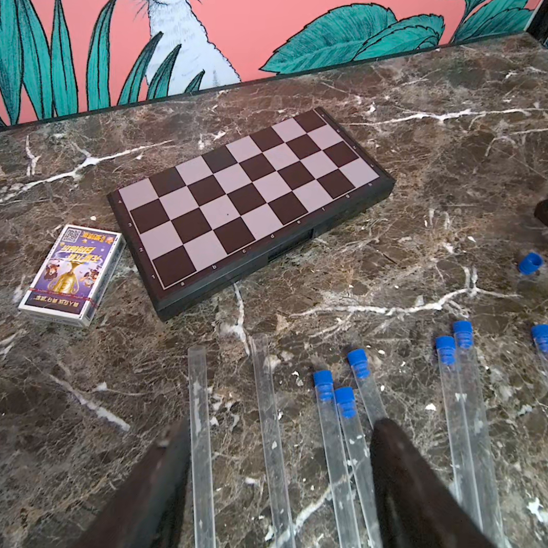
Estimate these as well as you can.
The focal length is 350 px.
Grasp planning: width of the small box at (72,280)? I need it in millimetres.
65 millimetres, roughly.
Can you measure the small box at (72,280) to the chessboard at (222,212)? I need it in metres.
Around 0.152 metres, point to point.
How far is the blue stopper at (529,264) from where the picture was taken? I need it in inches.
14.0 inches or so.
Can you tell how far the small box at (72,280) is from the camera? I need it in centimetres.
32.9 centimetres or so.
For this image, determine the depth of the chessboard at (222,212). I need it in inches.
Maybe 14.3 inches.
